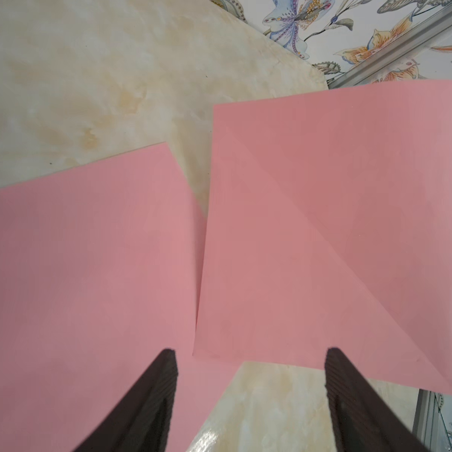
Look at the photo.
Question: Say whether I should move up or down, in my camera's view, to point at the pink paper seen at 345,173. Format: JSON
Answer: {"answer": "up"}

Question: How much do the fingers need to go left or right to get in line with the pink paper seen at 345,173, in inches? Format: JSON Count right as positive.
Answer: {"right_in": 2.4}

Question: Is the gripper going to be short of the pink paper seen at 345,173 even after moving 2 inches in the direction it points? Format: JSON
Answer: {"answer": true}

